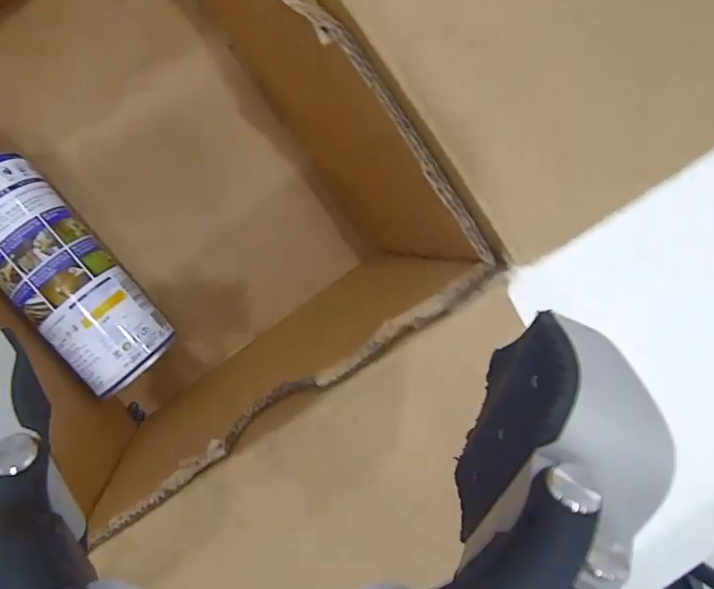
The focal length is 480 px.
The estimated depth of pixel 569,361 from the camera is 0.087 m.
The camera's distance to pixel 304,483 comes out to 0.199 m.
Pixel 412,341 sits 0.200 m from the camera.
As for pixel 23,422 and pixel 424,218, the farther away is pixel 424,218.
In the real scene, pixel 304,483 and pixel 569,361 are separated by 0.145 m, point to point.
Of pixel 77,495 and pixel 83,17, the one in front from the camera's view is pixel 77,495.
The distance separating pixel 83,17 and pixel 424,218 is roughly 0.267 m.
